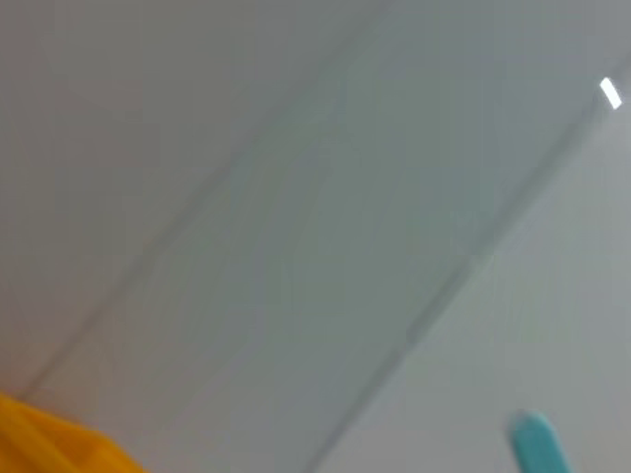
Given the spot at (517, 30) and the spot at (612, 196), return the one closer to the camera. I'd say the spot at (517, 30).
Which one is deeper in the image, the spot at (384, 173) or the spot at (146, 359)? It would be the spot at (384, 173).
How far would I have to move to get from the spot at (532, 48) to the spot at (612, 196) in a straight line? About 201mm apart.
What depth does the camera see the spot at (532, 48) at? Looks like 798mm.
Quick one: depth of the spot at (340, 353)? Roughly 806mm from the viewpoint.
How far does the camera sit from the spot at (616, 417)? Looks like 795mm.
